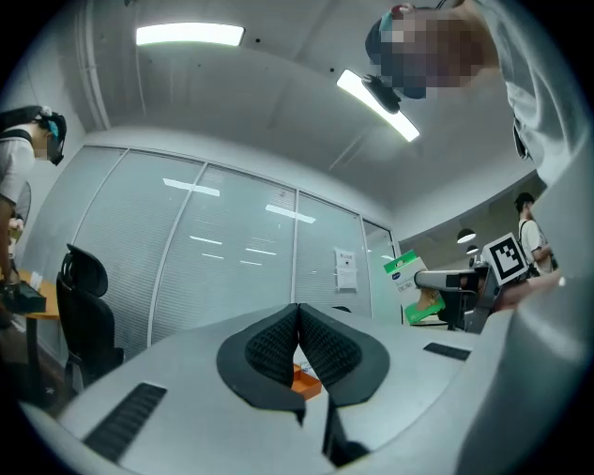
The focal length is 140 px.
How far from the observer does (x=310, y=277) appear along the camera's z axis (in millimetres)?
1473

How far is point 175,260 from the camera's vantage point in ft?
3.196

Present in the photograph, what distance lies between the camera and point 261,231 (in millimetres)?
1422

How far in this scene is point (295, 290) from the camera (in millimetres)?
1348

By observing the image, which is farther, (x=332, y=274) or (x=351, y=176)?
(x=351, y=176)

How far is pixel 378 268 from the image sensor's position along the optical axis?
2.147 meters

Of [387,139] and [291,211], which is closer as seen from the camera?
[291,211]

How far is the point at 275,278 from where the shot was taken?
1307 millimetres

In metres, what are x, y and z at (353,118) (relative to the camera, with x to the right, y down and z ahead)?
(1.002, -2.120, 1.982)

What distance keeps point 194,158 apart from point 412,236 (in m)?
3.839

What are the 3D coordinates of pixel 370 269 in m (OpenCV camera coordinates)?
(1.087, 0.484, 1.943)

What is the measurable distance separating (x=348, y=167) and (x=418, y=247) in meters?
2.382

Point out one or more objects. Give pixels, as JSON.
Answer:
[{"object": "orange open box", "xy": [305, 380]}]

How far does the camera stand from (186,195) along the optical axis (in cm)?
118.5

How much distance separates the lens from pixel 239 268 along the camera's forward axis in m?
1.202

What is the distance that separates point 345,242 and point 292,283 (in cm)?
99.7

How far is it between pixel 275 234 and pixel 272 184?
26.80 inches

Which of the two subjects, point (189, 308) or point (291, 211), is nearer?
point (189, 308)
